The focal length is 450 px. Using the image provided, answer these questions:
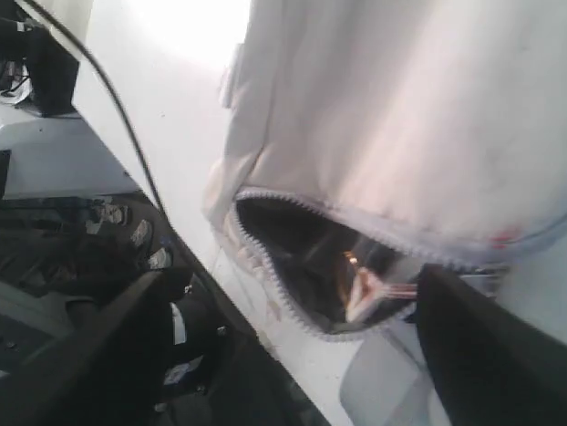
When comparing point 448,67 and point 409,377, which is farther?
point 409,377

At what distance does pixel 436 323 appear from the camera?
0.352 feet

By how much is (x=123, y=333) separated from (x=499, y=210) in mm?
143

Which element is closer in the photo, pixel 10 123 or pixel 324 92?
pixel 324 92

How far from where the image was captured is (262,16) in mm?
262

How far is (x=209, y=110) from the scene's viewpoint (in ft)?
1.681

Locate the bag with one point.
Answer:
(401, 104)

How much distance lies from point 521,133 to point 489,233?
40 mm

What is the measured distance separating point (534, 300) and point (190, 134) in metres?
0.409

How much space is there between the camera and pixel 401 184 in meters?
0.198

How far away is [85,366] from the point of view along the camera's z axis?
7.8 centimetres

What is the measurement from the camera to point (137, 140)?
2.111 feet

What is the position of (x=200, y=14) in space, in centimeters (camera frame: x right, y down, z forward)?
(-10.0, -23.8, 53.2)

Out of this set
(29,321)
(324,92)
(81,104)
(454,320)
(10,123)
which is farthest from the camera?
(10,123)

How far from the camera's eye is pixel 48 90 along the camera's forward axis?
1.176 metres

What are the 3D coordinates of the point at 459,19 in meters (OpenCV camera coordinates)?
(0.076, -0.083, 0.192)

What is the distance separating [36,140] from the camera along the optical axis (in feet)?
4.158

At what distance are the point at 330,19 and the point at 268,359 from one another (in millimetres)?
309
